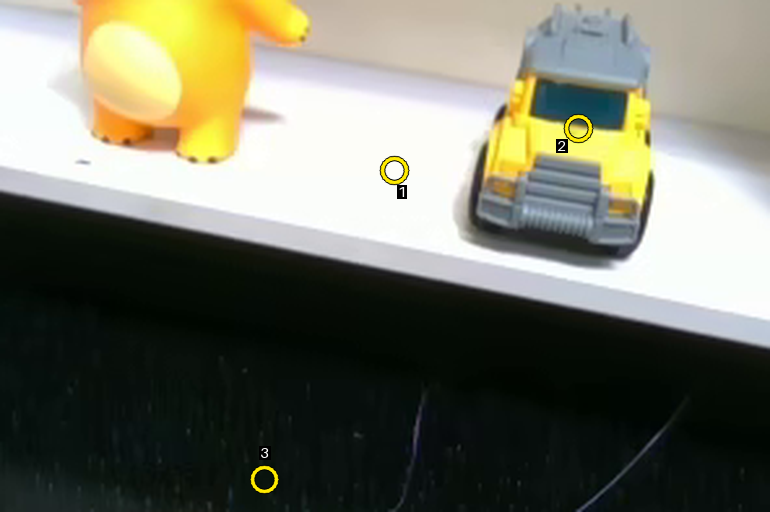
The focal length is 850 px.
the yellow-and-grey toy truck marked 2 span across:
5.3 cm
